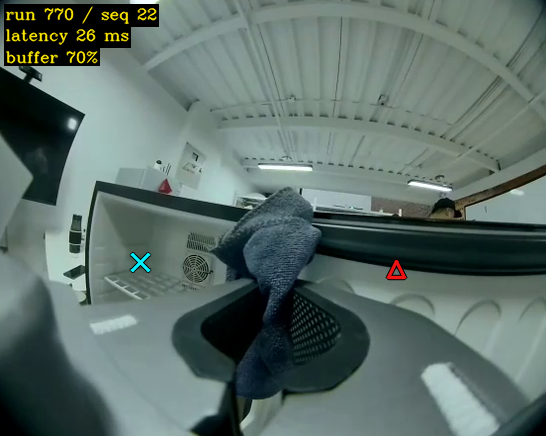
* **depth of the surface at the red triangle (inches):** 3.4
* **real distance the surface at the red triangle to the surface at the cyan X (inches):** 22.5
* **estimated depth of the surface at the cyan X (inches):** 14.4
